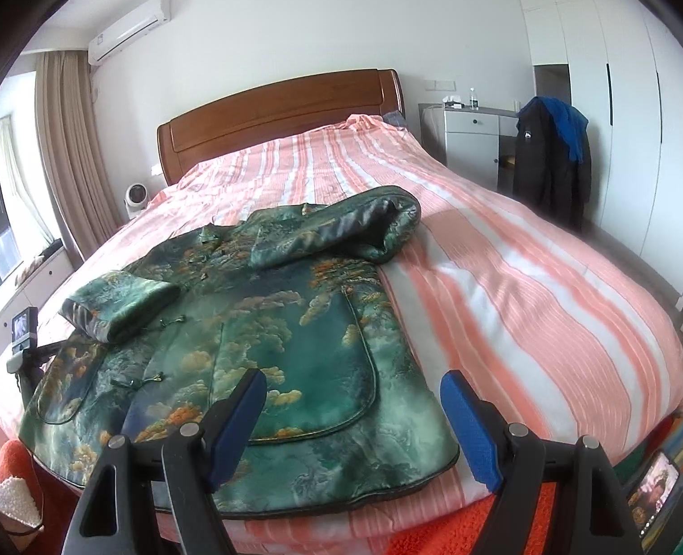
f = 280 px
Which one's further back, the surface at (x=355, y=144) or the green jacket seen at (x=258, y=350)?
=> the surface at (x=355, y=144)
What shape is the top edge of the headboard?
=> The top edge of the headboard is a gentle curve.
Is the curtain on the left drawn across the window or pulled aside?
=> The curtain is pulled aside, leaving part of the window uncovered.
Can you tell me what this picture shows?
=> It shows a bedroom seen from between gripper fingers, with a green patterned garment spread on a bed with pink and white striped bedding, and a wooden headboard, curtains and white cabinets behind.
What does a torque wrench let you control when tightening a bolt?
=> It lets you control how much turning force is applied to the bolt.
